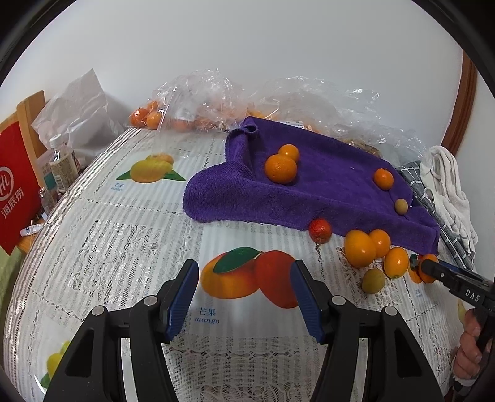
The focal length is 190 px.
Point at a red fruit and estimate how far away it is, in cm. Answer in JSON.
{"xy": [320, 230], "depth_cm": 16.6}
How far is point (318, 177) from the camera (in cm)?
25.8
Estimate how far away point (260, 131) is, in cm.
30.6
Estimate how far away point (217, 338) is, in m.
0.105
